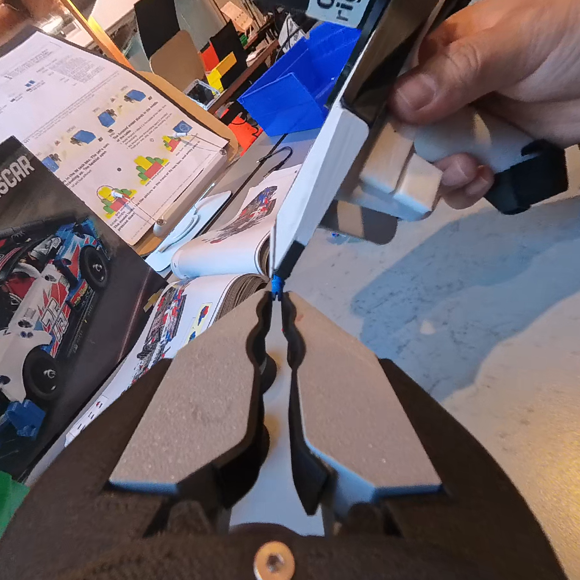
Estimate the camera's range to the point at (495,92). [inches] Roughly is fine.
About 7 inches
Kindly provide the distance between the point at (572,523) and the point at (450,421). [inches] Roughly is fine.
About 4 inches
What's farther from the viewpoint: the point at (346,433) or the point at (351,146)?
The point at (351,146)
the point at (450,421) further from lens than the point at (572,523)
No
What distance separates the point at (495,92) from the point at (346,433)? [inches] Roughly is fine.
About 7 inches
